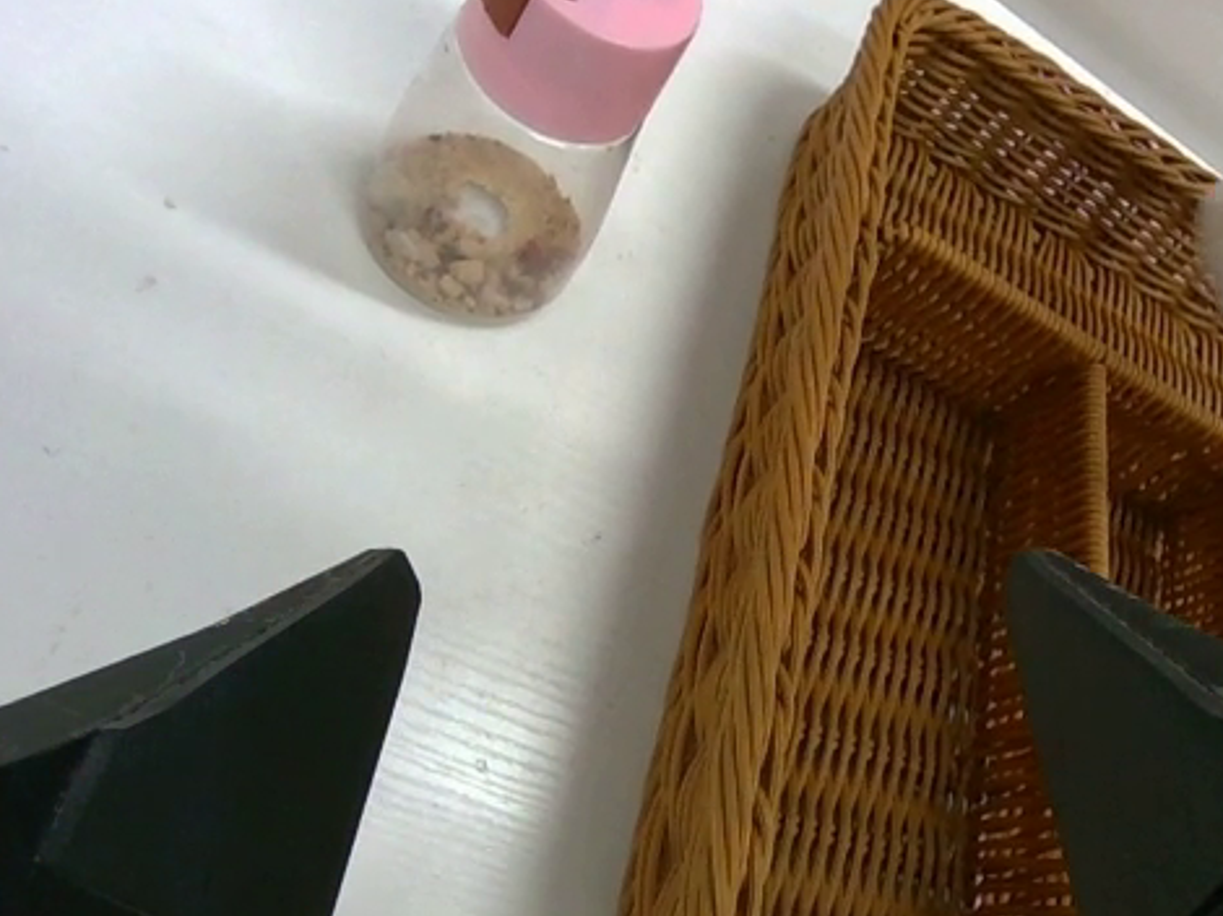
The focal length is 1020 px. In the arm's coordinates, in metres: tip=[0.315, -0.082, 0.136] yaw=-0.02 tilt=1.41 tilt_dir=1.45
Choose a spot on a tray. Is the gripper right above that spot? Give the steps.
Tray: pixel (997, 368)
Where the gripper would land: (452, 743)
Gap right in the picture: about 0.156 m
Gap up in the picture: about 0.136 m
Picture right, in the arm's axes = (cos(yaw), sin(yaw)) = (cos(-0.02), sin(-0.02)) = (1.000, -0.020)
Picture up, in the arm's axes = (-sin(yaw), cos(yaw)) = (0.020, 1.000)
Move = gap right * picture right + gap up * picture up = 0.156 * (1.000, -0.020) + 0.136 * (0.020, 1.000) = (0.159, 0.133) m
Target = tip + move = (0.315, -0.082) + (0.159, 0.133) = (0.474, 0.051) m
Length of the move = sqrt(0.159^2 + 0.133^2) = 0.207 m
Lined up (within 0.02 m)? 0.207 >= 0.02, so no
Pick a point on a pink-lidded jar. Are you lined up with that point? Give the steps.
Pink-lidded jar: pixel (511, 134)
Where the gripper would land: (452, 743)
Gap right in the picture: about -0.025 m (measured in the arm's xy plane; from this camera angle, the point appears right of the landing spot)
Gap up in the picture: about 0.122 m
Picture right, in the arm's axes = (cos(yaw), sin(yaw)) = (cos(-0.02), sin(-0.02)) = (1.000, -0.020)
Picture up, in the arm's axes = (-sin(yaw), cos(yaw)) = (0.020, 1.000)
Move = gap right * picture right + gap up * picture up = -0.025 * (1.000, -0.020) + 0.122 * (0.020, 1.000) = (-0.023, 0.122) m
Target = tip + move = (0.315, -0.082) + (-0.023, 0.122) = (0.292, 0.040) m
Length of the move = sqrt((-0.023)^2 + 0.122^2) = 0.124 m
Lined up (within 0.02 m)? 0.124 >= 0.02, so no
